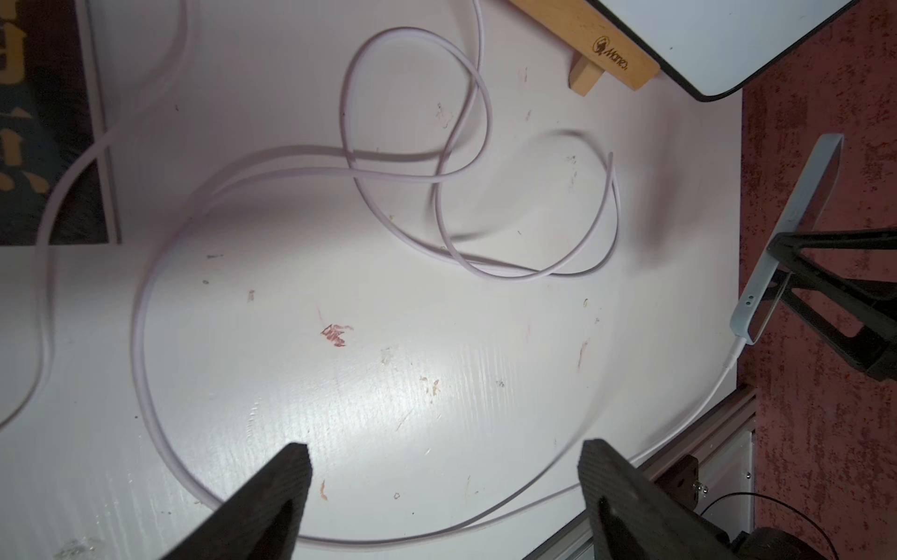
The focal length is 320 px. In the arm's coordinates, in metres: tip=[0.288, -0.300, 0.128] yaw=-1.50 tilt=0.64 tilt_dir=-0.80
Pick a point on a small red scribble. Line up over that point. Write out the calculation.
Small red scribble: at (335, 336)
Spot straight below the gripper: (353, 351)
Gap right in the picture: about -0.011 m
Gap up in the picture: about 0.011 m
Picture right, in the arm's axes = (cos(yaw), sin(yaw)) = (cos(-1.50), sin(-1.50)) = (0.071, -0.997)
Picture up, in the arm's axes = (-sin(yaw), cos(yaw)) = (0.997, 0.071)
Move = gap right * picture right + gap up * picture up = -0.011 * (0.071, -0.997) + 0.011 * (0.997, 0.071) = (0.010, 0.012) m
New position = tip + move = (0.288, -0.300) + (0.010, 0.012) = (0.298, -0.288) m
Length of the move = sqrt(0.010^2 + 0.012^2) = 0.016 m
Lined up already (within 0.02 m)? 0.016 < 0.02, so yes
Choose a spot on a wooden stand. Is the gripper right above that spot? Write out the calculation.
Wooden stand: at (611, 52)
Spot straight below the gripper: (353, 351)
Gap right in the picture: about 0.164 m
Gap up in the picture: about 0.184 m
Picture right, in the arm's axes = (cos(yaw), sin(yaw)) = (cos(-1.50), sin(-1.50)) = (0.071, -0.997)
Picture up, in the arm's axes = (-sin(yaw), cos(yaw)) = (0.997, 0.071)
Move = gap right * picture right + gap up * picture up = 0.164 * (0.071, -0.997) + 0.184 * (0.997, 0.071) = (0.195, -0.150) m
New position = tip + move = (0.288, -0.300) + (0.195, -0.150) = (0.483, -0.450) m
Length of the move = sqrt(0.195^2 + (-0.150)^2) = 0.246 m
Lined up (within 0.02 m)? 0.246 >= 0.02, so no
